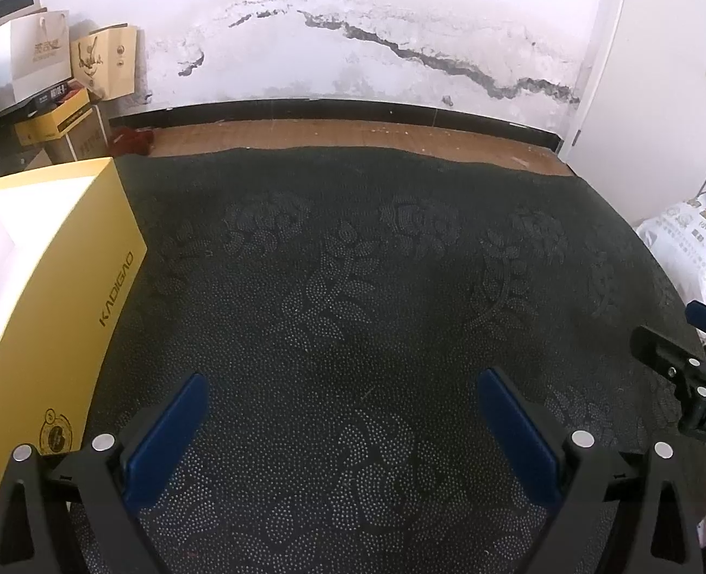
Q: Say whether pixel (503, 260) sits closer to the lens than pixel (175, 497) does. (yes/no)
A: No.
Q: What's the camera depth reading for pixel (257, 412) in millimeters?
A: 208
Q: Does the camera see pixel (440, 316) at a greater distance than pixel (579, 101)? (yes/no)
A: No.
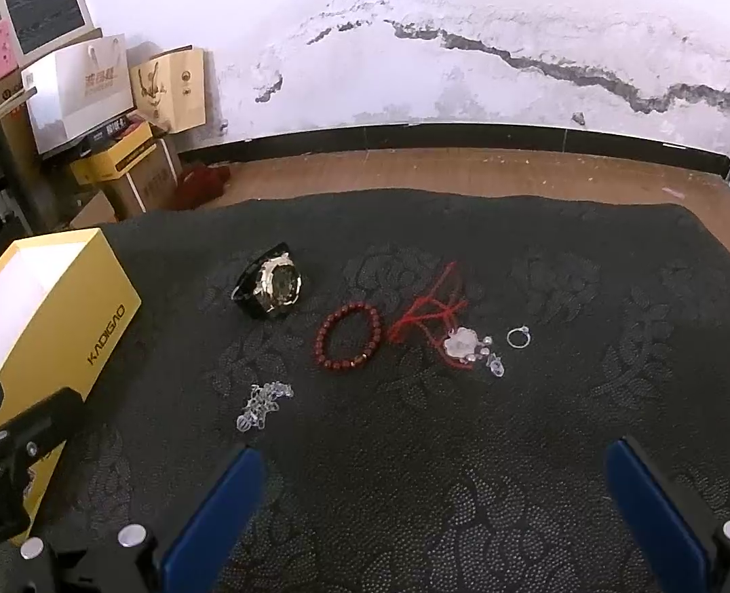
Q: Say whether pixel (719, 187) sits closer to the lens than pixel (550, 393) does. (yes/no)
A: No.
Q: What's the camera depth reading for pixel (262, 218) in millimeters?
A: 513
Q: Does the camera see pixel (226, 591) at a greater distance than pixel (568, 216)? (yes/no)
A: No.
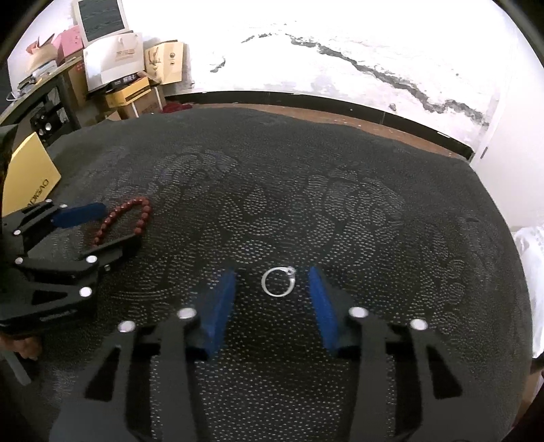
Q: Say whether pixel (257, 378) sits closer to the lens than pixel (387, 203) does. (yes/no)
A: Yes.
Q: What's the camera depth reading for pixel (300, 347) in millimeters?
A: 101
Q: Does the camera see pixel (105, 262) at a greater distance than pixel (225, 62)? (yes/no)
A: No.
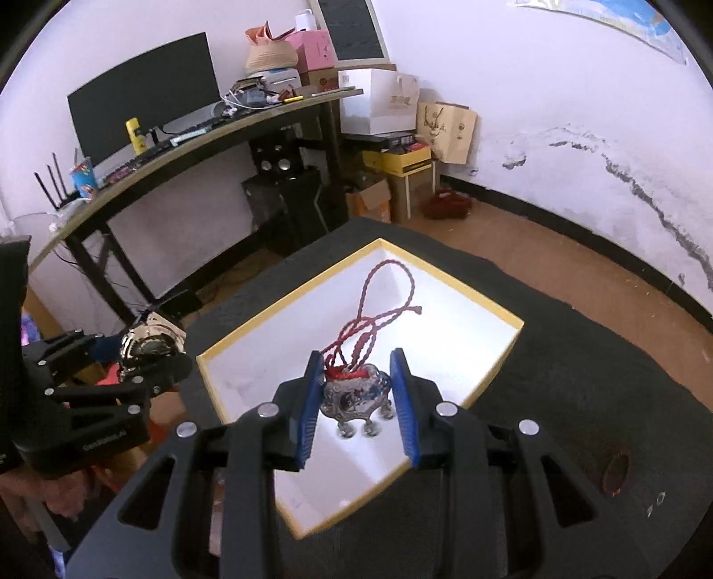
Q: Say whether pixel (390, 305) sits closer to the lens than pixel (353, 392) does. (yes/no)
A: No.
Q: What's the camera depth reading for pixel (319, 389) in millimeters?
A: 106
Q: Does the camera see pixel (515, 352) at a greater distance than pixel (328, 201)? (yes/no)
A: No.
